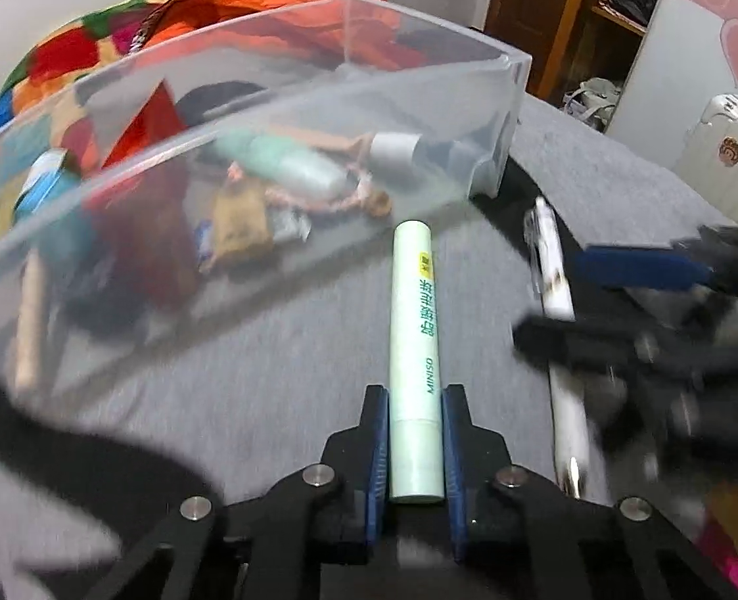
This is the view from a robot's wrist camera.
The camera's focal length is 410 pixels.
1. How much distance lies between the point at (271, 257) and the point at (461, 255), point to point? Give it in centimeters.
7.9 centimeters
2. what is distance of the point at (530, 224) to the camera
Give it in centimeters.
17.0 centimeters
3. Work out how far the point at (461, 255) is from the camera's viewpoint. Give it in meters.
0.168 meters
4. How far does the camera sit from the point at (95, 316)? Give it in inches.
4.7 inches
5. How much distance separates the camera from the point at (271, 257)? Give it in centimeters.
15.1 centimeters
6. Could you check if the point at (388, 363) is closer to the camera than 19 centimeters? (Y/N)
Y
